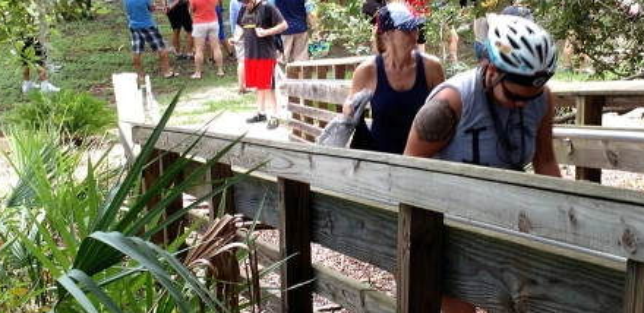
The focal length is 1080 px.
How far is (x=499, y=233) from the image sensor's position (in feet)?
9.30

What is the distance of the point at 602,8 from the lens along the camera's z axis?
7.90 metres

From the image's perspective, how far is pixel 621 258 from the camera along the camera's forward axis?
92.6 inches

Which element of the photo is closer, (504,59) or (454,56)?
(504,59)

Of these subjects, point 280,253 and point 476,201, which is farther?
point 280,253

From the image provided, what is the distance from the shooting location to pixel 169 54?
19328 mm

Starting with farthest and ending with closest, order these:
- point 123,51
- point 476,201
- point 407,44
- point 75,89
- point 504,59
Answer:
point 123,51 > point 75,89 > point 407,44 > point 504,59 > point 476,201

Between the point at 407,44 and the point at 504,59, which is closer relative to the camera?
the point at 504,59

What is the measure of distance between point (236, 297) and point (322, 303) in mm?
1876

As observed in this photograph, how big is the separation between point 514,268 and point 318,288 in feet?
3.94

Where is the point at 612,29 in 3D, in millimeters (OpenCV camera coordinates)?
(2194, -956, 8029)

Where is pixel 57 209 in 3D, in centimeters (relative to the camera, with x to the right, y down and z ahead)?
(-96, 19, 395)

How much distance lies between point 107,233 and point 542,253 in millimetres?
1047

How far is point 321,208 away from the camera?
12.1ft

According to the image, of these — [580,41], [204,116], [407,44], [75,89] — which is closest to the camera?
[407,44]

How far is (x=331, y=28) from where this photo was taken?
602 inches

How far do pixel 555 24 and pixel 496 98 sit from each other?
453 cm

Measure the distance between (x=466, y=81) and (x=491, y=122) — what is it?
7.2 inches

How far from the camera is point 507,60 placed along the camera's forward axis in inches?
143

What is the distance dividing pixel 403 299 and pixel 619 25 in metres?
5.53

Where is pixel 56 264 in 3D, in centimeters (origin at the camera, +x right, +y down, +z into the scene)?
(-74, 30, 306)

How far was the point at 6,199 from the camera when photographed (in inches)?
207

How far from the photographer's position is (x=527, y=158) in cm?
394
